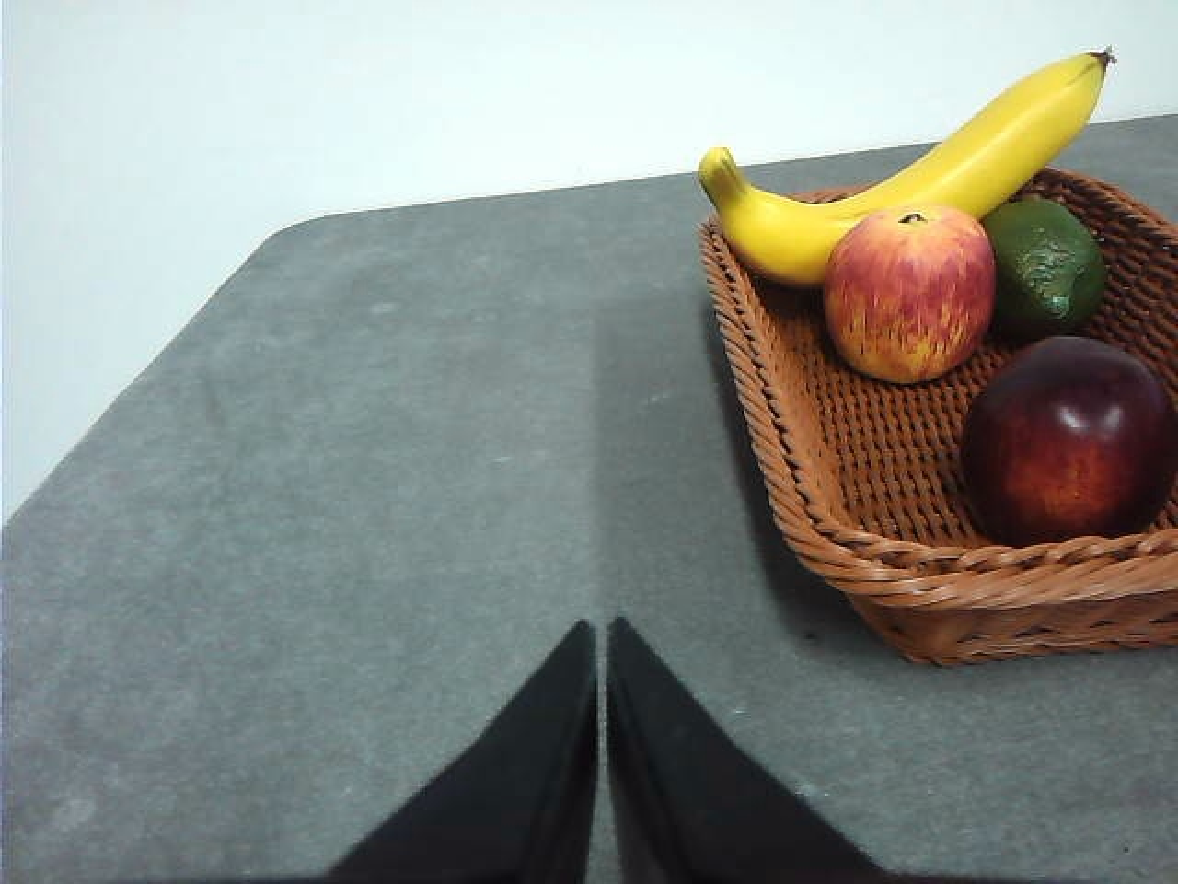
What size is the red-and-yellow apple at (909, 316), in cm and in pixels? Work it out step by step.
Physical span ≈ 7.2 cm
Edges: (909, 209), (909, 382)
Span in the image = 382 − 209 = 173 px
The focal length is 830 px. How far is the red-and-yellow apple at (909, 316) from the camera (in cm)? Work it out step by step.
Distance = focal length × physical span / span in the image = 830 × 7.2 / 173 = 34.5 cm
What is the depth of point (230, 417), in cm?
43.5
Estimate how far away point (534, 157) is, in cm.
68.4
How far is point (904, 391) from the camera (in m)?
0.36
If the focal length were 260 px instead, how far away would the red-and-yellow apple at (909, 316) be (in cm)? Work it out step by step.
Distance = focal length × physical span / span in the image = 260 × 7.2 / 173 = 10.8 cm
